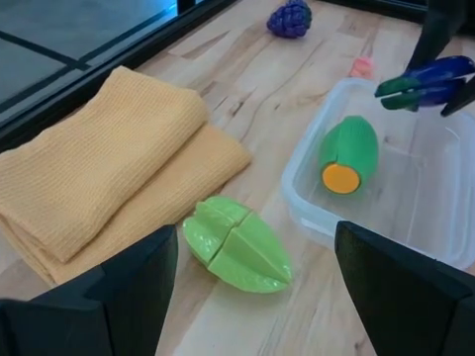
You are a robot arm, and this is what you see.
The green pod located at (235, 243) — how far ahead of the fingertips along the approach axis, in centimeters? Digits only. 8.0
